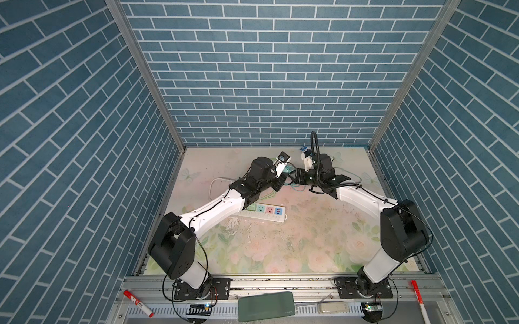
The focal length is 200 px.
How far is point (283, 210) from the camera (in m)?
0.938
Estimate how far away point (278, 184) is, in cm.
74.2
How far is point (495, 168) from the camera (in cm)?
58.6
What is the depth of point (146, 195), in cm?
92.1
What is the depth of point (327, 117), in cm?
111.1
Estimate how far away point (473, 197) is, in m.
0.647
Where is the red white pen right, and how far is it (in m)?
(420, 299), 0.725 m
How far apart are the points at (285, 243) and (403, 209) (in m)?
0.503
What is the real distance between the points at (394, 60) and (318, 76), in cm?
33.5
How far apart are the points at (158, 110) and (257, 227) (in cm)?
77.8
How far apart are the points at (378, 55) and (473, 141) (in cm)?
49.6
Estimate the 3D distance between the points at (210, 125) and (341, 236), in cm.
89.8
